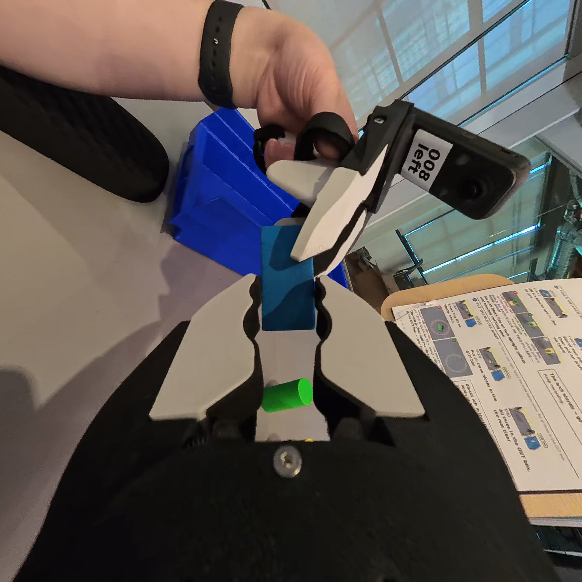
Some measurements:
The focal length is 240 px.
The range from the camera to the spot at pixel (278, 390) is 11.8 in.
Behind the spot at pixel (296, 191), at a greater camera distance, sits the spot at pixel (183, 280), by 6.0 in.
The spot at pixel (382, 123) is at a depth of 5.3 in.
